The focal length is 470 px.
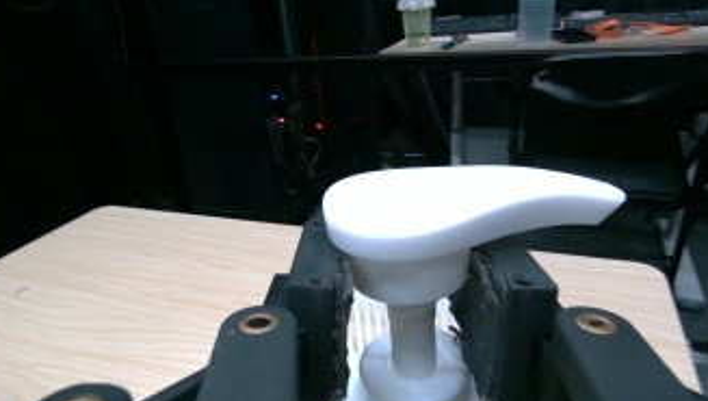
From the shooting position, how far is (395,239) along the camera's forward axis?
83mm

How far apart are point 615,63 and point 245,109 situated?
47.56 inches

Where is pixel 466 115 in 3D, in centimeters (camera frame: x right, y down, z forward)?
(43.0, -32.1, 180.3)

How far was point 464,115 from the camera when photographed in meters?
1.80

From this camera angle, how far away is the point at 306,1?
6.720 feet

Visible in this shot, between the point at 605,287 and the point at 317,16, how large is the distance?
5.959 ft

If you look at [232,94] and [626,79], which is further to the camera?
[232,94]

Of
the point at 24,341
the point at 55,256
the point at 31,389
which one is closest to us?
the point at 31,389

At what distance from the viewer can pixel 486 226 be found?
8.6 cm

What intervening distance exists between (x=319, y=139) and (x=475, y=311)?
2134 millimetres

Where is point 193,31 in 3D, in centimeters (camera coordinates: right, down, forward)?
(-54.3, -57.2, 162.6)

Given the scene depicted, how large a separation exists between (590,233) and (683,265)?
33.1cm

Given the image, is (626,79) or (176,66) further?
(176,66)

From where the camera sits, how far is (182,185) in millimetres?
1756

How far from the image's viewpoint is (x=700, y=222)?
170.4cm

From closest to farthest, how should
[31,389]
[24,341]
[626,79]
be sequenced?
[31,389], [24,341], [626,79]

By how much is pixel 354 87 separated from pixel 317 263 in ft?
6.58

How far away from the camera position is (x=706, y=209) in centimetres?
178.3

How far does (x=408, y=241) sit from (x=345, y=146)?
83.46 inches

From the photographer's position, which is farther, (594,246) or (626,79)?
(594,246)

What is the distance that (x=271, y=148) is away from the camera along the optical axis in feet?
5.82

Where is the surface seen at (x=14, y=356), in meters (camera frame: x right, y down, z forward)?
(-0.327, 0.150, 0.448)

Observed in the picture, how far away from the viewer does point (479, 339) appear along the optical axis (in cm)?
8.8
